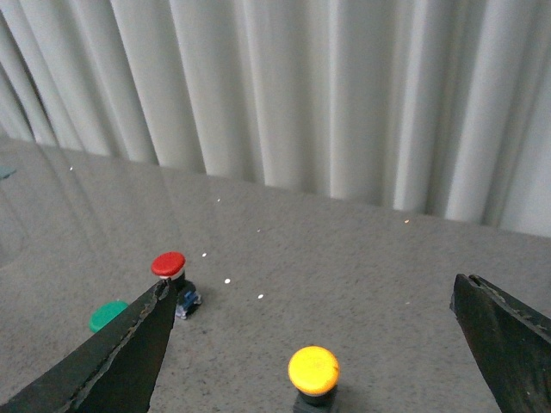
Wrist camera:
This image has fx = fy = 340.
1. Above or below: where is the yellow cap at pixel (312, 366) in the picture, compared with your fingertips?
below
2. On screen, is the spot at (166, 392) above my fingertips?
no
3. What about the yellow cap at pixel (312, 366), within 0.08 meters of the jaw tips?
no
